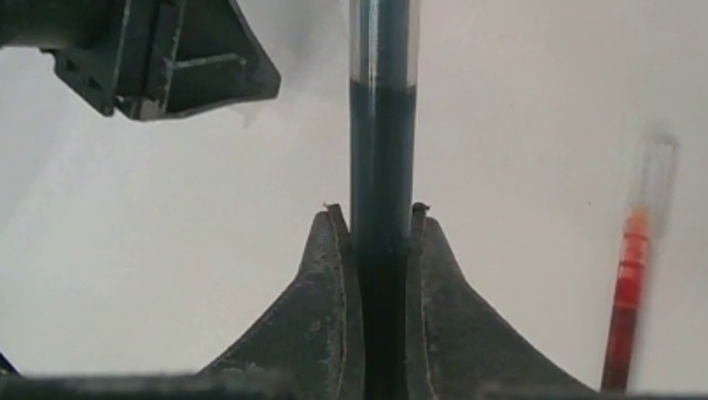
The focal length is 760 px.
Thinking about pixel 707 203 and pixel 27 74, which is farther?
pixel 27 74

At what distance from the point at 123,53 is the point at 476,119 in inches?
6.15

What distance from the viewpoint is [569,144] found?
0.320m

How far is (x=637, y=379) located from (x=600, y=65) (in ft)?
0.436

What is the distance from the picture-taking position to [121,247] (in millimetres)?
420

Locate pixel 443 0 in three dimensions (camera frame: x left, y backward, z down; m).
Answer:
(-0.045, -0.369, -0.100)

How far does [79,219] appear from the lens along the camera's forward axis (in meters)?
0.441

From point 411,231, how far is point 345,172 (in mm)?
244

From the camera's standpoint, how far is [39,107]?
0.485 meters

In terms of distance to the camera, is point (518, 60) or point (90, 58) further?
point (518, 60)

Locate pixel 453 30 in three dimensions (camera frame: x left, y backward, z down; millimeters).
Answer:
(-49, -361, -83)

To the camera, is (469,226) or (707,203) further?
(469,226)

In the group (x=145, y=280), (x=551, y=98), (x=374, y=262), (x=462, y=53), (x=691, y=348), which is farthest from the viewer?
(x=145, y=280)

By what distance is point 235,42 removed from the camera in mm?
331

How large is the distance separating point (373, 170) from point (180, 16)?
0.203m

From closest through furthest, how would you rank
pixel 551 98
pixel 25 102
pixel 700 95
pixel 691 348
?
pixel 691 348 < pixel 700 95 < pixel 551 98 < pixel 25 102

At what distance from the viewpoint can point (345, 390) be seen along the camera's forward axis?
71 millimetres

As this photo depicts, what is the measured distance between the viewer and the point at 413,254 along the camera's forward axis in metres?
0.116

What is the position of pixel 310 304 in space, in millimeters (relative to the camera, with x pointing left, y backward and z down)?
(5, -97, 13)

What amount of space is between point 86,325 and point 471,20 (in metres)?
0.258

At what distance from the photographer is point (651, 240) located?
0.294 meters

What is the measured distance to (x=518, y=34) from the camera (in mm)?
345
